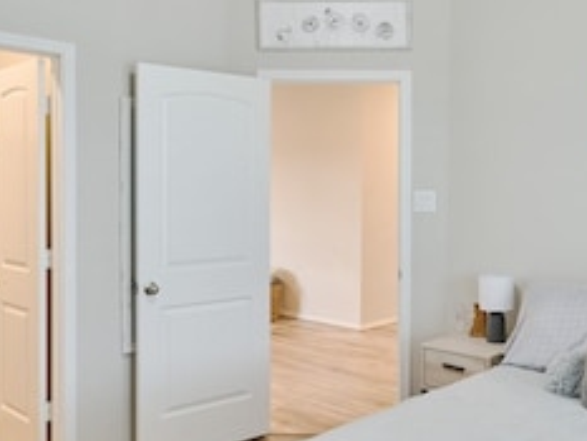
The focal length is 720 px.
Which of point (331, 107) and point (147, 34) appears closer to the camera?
point (147, 34)

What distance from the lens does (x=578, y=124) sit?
10.6 ft

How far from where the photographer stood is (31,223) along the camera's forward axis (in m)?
3.49

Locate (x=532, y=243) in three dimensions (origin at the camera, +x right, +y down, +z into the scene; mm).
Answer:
(1187, 109, 3434)

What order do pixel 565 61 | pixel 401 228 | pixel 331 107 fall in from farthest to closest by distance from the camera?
1. pixel 331 107
2. pixel 401 228
3. pixel 565 61

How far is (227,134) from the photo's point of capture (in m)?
3.72

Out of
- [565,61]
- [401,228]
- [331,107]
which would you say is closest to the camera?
[565,61]

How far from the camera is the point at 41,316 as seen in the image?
3471 mm

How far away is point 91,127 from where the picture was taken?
3451 millimetres

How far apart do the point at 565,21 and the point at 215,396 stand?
2551 mm

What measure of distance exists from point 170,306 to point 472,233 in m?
1.57

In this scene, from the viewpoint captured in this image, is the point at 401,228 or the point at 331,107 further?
the point at 331,107

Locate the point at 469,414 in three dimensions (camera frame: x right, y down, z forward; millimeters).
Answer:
(568, 614, 2257)

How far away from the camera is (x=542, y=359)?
2.78 metres

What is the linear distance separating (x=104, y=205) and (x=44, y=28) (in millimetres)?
830

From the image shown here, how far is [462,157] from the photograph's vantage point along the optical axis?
3.72 metres

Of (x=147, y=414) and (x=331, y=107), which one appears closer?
(x=147, y=414)

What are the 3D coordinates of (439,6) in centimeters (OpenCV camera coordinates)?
(79, -115, 375)

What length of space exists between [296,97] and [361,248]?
1.67 m

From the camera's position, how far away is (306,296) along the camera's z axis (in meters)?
7.43

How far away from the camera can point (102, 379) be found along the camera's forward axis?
11.6ft

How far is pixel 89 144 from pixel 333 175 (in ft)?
12.7

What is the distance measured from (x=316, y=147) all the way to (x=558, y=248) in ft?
13.5
